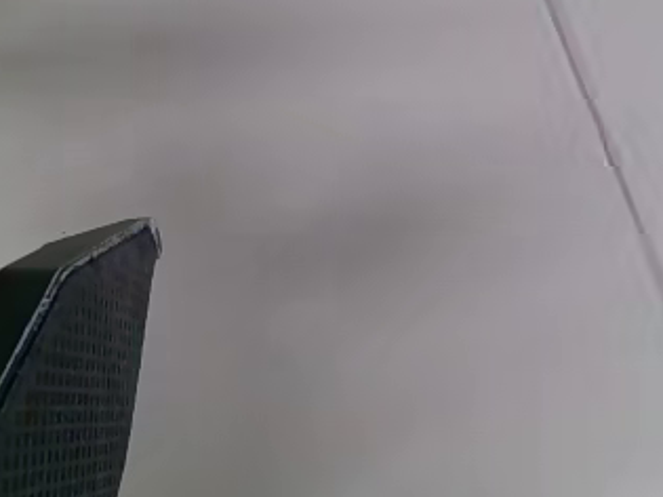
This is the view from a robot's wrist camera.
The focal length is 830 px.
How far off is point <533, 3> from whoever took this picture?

It's roughly 28.9 cm from the lens.

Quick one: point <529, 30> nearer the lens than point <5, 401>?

No

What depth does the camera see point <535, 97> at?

Looks like 27.6 cm.

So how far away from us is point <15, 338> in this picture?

It's 6.7 cm away.

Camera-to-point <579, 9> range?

I'd estimate 30.0 cm.

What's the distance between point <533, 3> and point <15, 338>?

Straight line: 25.9 cm.

